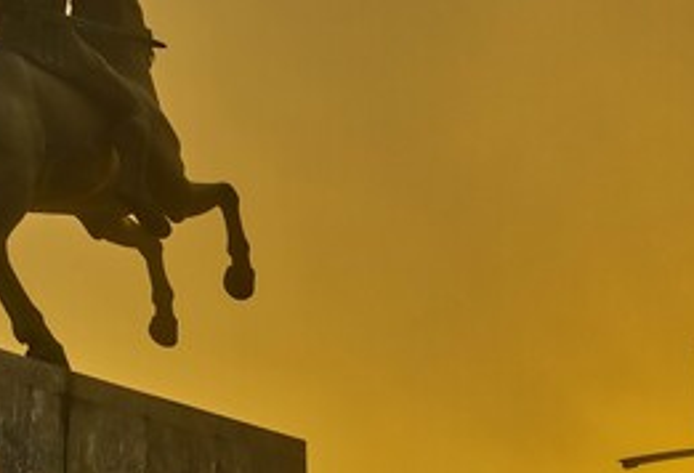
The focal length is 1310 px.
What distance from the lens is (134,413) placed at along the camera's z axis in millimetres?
9300

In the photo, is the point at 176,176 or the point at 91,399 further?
the point at 176,176

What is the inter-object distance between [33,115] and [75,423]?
2258 millimetres

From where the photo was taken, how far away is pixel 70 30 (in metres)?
9.98

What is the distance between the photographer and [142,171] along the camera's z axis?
10.2 meters

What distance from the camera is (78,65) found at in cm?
986

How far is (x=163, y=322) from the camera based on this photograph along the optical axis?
1099 cm

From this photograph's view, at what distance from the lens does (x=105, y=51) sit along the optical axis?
10792mm

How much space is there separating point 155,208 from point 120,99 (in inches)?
40.8

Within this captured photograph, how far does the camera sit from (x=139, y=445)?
9242 millimetres

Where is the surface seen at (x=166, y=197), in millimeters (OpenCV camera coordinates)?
(-1483, -316, 10697)

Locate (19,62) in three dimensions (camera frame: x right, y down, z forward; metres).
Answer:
(-2.38, -1.27, 9.47)

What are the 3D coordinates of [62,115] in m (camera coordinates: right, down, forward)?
(-2.11, -0.90, 9.67)

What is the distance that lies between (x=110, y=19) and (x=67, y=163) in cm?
170

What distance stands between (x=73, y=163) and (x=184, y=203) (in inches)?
48.9

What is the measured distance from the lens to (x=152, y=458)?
30.6 feet

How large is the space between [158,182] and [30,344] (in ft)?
6.40

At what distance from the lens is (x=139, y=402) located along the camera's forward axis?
9.38m

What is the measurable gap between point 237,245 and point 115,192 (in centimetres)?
140

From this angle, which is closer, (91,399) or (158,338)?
(91,399)
